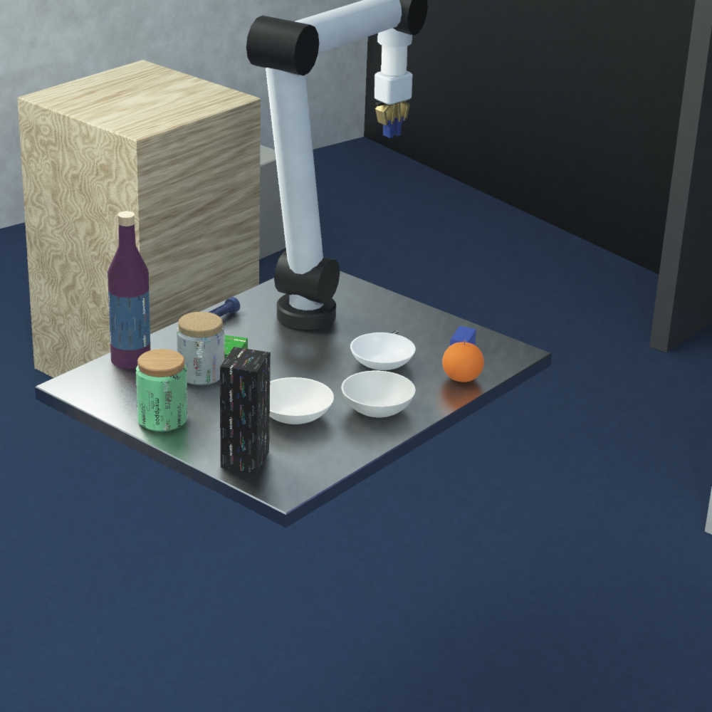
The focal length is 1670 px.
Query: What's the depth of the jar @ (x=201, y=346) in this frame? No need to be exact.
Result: 3.1 m
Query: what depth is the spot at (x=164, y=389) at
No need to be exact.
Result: 2.9 m
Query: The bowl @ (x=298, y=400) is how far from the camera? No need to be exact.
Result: 3.1 m
